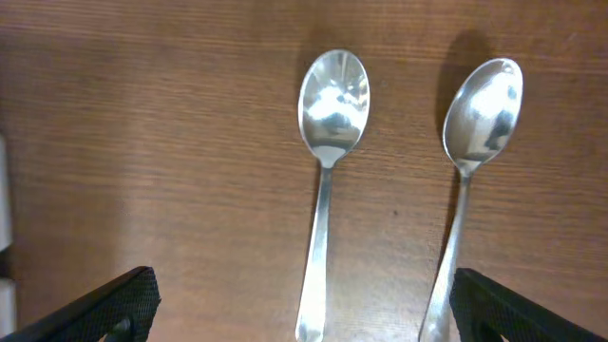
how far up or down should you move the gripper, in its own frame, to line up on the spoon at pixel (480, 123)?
up 0.023m
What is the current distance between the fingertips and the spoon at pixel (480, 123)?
0.144m
